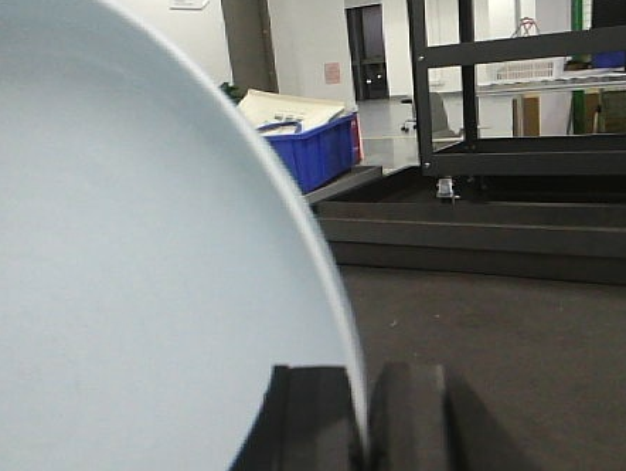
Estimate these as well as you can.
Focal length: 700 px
lens-to-blue bin at [312, 148] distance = 2017 mm
point [37, 91] distance to camera = 162 mm
pixel of the table = [585, 372]
